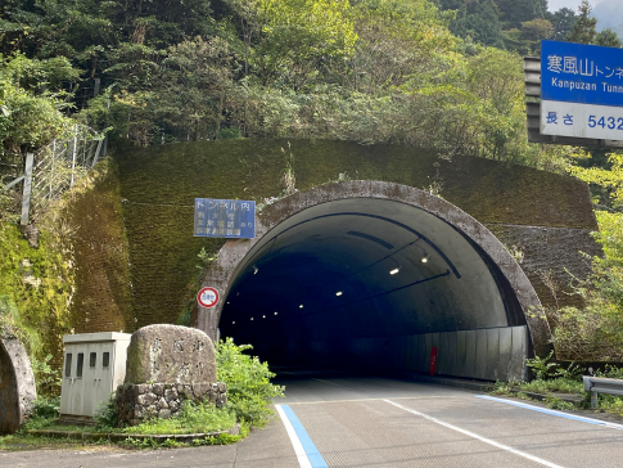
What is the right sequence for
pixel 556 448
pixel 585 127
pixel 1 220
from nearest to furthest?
pixel 556 448, pixel 585 127, pixel 1 220

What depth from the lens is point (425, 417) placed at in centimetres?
1200

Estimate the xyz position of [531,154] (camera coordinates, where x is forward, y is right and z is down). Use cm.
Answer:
(2735, 932, -335)

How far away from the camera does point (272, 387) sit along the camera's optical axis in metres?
12.7

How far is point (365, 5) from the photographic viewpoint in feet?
112

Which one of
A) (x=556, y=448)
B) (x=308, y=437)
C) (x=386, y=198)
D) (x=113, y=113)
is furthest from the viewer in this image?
(x=113, y=113)

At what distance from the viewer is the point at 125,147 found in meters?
20.6

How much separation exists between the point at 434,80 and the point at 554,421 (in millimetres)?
22029

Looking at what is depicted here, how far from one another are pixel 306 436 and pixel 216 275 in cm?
742

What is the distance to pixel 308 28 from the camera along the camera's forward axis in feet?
94.5

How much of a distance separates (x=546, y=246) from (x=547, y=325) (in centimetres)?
477

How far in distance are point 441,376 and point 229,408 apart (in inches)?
505

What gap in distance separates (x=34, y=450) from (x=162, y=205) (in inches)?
429

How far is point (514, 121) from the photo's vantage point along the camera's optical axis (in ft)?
86.7

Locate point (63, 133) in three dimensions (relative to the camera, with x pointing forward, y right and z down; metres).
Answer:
(16.41, -5.95, -2.44)

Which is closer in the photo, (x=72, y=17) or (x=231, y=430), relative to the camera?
(x=231, y=430)

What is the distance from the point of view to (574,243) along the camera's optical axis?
21.2m

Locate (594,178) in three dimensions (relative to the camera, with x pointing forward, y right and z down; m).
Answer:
(29.97, 13.22, -2.61)

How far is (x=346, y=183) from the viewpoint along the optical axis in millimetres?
17714

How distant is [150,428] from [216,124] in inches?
707

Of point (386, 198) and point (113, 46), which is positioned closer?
point (386, 198)

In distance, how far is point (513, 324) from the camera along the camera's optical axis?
58.4 ft

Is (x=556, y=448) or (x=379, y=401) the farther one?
(x=379, y=401)
